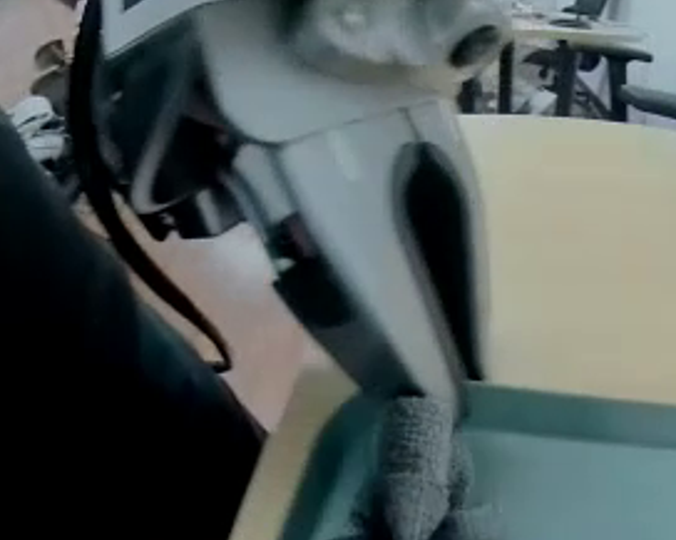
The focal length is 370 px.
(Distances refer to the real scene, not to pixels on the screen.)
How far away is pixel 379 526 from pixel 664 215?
0.852 ft

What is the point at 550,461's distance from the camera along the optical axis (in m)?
0.103

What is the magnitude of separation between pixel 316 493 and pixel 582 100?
9.133 feet

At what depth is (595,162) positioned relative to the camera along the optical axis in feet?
0.854

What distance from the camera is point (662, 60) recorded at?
1.308 m

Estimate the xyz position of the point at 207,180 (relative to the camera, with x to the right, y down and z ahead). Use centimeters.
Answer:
(-3.7, -2.6, 10.9)

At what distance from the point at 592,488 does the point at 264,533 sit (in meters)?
0.117

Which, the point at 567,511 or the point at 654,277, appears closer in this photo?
the point at 567,511

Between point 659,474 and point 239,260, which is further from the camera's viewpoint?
point 239,260

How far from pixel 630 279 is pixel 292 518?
0.196 metres

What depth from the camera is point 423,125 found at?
115 mm

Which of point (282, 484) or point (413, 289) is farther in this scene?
point (282, 484)

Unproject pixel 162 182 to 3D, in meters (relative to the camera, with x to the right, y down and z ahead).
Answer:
(-0.046, -0.024, 0.100)

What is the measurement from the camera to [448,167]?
123 mm

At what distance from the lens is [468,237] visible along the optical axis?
0.412 ft

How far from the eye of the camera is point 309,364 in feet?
0.549

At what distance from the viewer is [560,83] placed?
4.298 ft

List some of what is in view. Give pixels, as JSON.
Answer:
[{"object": "grey mesh cloth", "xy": [413, 474]}]
